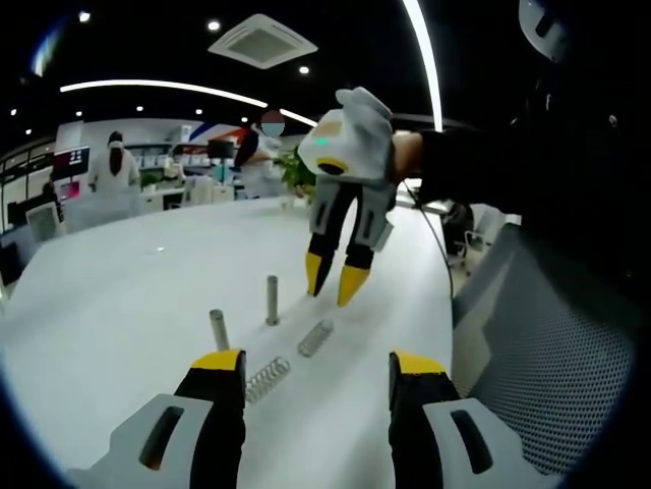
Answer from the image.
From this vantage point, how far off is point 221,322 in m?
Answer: 0.152 meters
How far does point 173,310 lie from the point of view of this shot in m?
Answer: 0.223 meters
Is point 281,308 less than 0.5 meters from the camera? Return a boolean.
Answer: True
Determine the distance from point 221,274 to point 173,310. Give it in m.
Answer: 0.124 meters
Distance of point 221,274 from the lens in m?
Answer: 0.340 meters
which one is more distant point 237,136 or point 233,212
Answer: Point 237,136
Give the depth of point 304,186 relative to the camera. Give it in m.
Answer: 0.893 meters
